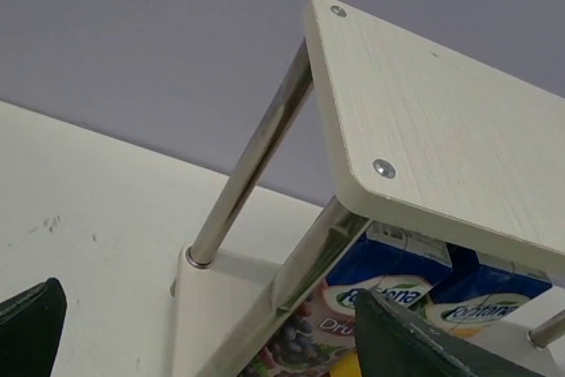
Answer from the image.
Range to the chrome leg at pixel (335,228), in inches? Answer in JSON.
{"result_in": 10.7}
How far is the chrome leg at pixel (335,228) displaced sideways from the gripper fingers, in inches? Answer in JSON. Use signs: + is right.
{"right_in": 2.4}
